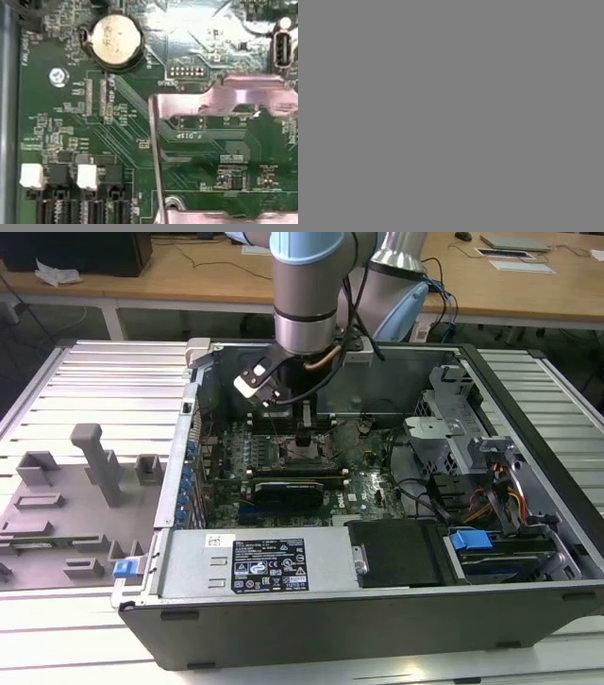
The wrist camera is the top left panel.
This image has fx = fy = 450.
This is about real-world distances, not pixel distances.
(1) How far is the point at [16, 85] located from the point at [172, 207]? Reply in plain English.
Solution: Taking depth into account, the point at [16, 85] and the point at [172, 207] are 8.0 centimeters apart.
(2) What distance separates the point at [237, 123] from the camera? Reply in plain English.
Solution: The scene depth at the point at [237, 123] is 17.8 centimeters.
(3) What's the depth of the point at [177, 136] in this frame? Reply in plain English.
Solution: The distance between the lens and the point at [177, 136] is 18.1 centimeters.
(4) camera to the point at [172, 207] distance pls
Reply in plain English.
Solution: From where the picture was taken, the point at [172, 207] is about 17.7 centimeters away.
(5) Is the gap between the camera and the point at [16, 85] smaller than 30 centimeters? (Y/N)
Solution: Y
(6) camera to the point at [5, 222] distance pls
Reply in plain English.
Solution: From the lens, the point at [5, 222] is about 18.0 centimeters away.
